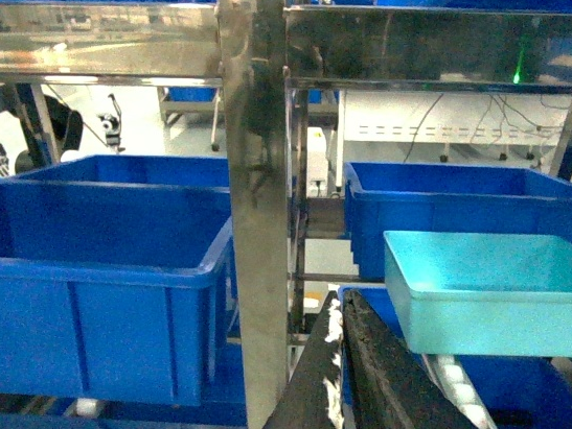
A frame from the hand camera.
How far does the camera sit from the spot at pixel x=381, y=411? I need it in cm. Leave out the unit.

7.0

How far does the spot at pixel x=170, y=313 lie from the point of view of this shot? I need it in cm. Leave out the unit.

43.1

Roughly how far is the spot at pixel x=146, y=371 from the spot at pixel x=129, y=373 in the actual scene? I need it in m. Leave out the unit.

0.020

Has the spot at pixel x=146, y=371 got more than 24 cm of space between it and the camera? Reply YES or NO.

YES

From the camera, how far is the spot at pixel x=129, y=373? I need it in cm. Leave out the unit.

46.2

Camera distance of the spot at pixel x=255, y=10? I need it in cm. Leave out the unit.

22.2

